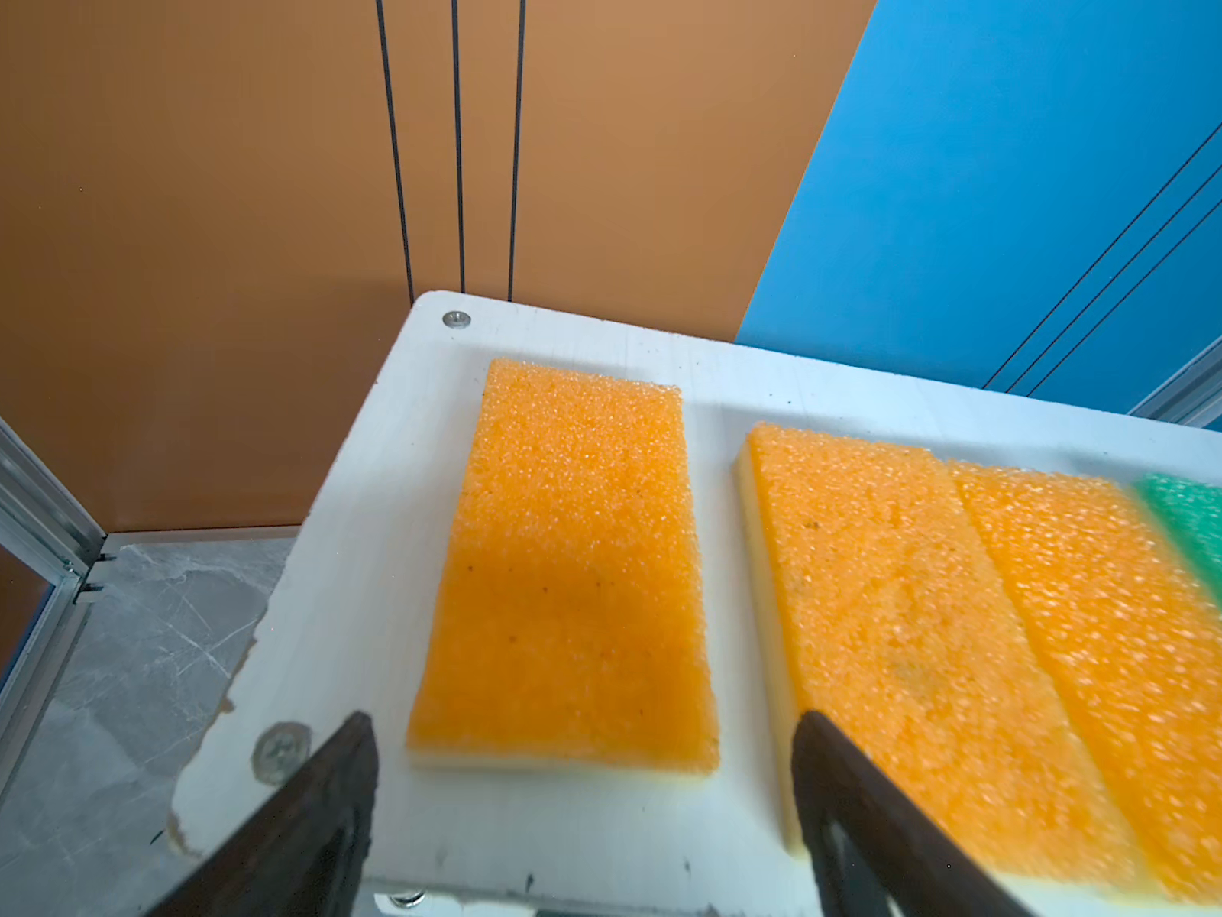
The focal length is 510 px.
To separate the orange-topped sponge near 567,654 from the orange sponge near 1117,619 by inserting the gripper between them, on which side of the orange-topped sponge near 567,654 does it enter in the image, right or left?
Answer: Right
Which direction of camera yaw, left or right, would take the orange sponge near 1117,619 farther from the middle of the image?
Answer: Left
